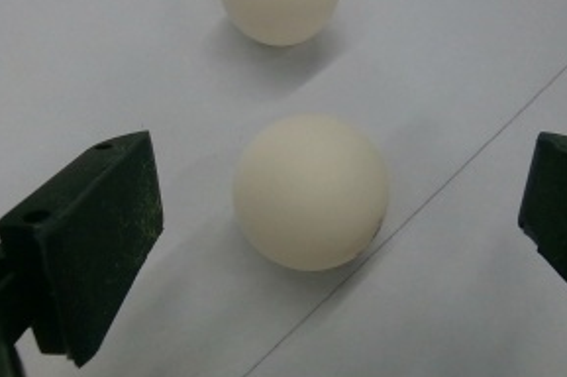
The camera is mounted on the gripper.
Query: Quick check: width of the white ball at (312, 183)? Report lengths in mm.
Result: About 37 mm across.
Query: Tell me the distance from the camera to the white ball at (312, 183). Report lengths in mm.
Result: 97 mm.
